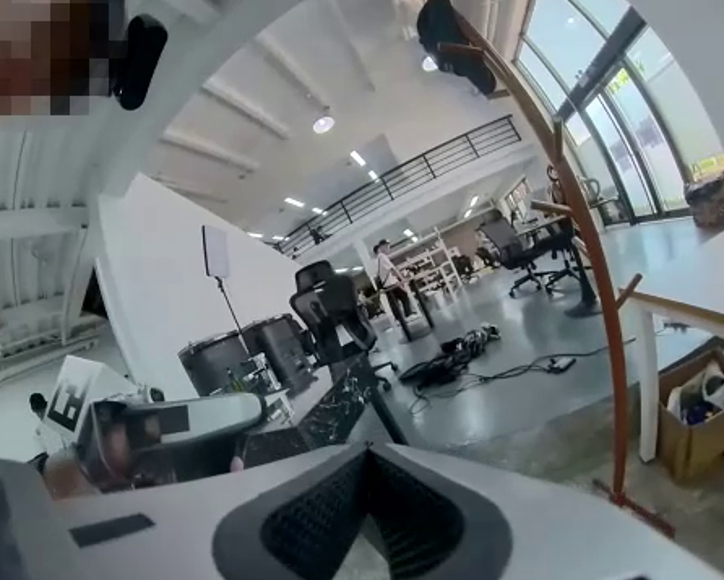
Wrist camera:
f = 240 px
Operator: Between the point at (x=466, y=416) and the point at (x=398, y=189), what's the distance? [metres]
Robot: 6.28 meters
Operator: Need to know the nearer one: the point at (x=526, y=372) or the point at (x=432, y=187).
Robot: the point at (x=526, y=372)
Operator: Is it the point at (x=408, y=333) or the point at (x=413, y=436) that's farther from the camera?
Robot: the point at (x=408, y=333)
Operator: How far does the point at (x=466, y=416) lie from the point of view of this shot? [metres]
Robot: 1.08 meters
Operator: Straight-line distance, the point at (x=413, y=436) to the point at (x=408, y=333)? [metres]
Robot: 2.06 meters
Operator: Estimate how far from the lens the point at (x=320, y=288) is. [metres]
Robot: 1.87 meters
